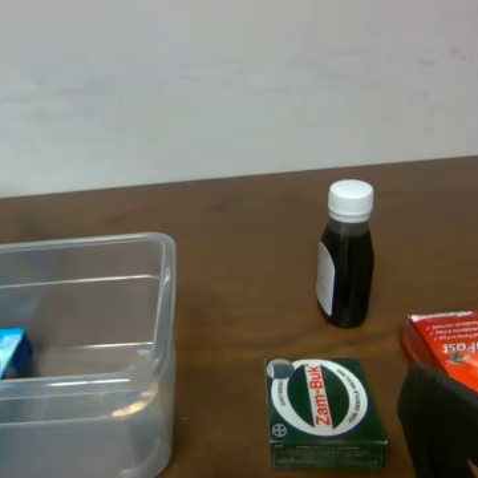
Q: Turning the camera which way, right or left, would succeed in moving the white cap seen at <351, 202> toward the centre of the frame?
[A] left
[B] right
A: [B] right
Q: Someone sharing the camera's viewpoint is told to glance toward the container seen at <97, 266>. With 12 o'clock straight ahead, should they glance nearer 3 o'clock or 9 o'clock?
[A] 9 o'clock
[B] 3 o'clock
A: [A] 9 o'clock
Q: Turn this picture through a full turn: is the white cap seen at <351, 202> then on the right or left of it?
[A] left
[B] right
A: [B] right
